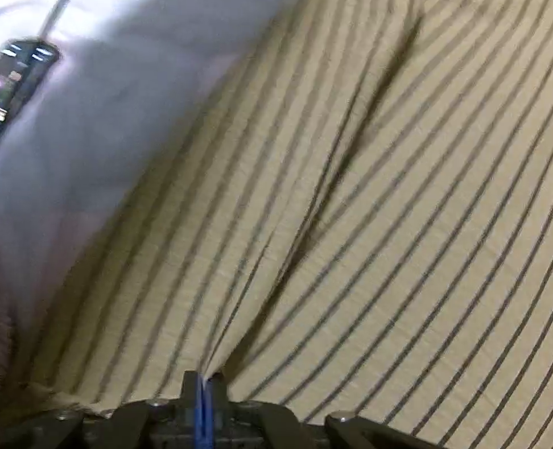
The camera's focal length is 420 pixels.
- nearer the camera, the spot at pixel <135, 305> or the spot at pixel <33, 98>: spot at pixel <135, 305>
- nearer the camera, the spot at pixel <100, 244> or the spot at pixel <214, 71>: spot at pixel <100, 244>
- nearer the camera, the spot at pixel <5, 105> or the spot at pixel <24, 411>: spot at pixel <24, 411>
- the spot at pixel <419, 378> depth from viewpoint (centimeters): 15.8
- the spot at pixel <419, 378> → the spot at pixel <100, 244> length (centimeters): 16.2
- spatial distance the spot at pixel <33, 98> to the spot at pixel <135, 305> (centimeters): 18.7
